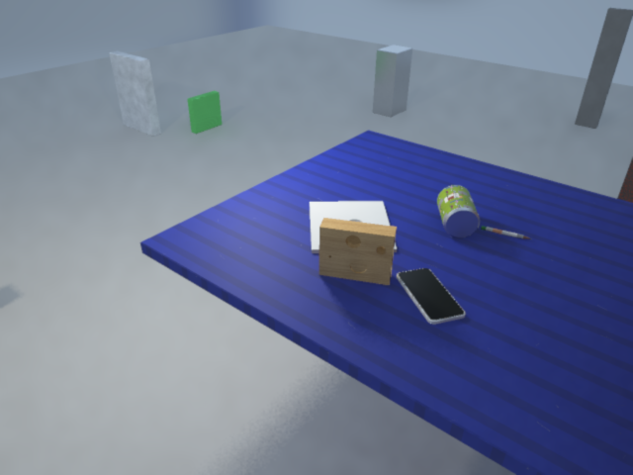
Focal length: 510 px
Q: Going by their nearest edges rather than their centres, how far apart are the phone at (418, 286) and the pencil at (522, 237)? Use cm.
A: 21 cm.
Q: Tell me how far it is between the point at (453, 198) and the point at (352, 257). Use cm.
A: 30 cm.
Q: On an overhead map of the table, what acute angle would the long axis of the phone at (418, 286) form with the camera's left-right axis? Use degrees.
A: 73°.
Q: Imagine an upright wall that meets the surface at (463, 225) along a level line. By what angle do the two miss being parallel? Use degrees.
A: 0°.
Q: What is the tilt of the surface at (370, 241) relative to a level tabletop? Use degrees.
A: 90°.
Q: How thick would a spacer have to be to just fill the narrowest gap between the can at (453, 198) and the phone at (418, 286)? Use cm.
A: 13 cm.
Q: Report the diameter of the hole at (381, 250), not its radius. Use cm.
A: 2 cm.
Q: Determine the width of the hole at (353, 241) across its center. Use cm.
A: 3 cm.
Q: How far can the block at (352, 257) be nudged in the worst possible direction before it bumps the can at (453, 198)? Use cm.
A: 18 cm.
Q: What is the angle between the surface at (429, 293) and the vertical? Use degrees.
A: 90°.
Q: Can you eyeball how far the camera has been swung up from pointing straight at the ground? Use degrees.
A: 58°.
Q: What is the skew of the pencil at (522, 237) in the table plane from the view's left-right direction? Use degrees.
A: 26°.
